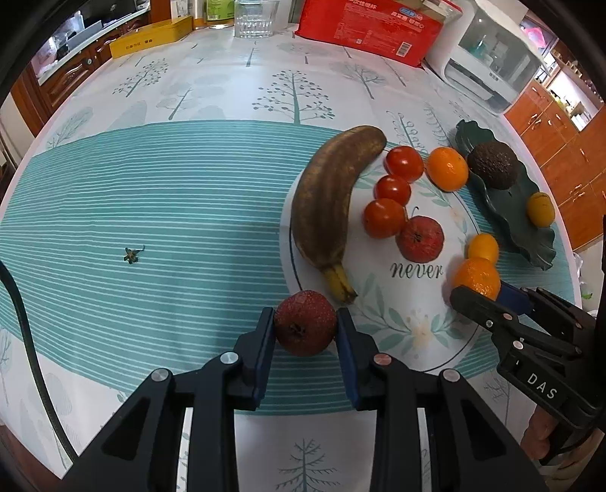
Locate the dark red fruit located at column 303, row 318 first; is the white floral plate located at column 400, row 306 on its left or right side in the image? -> right
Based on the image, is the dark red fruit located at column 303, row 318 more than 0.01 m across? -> yes
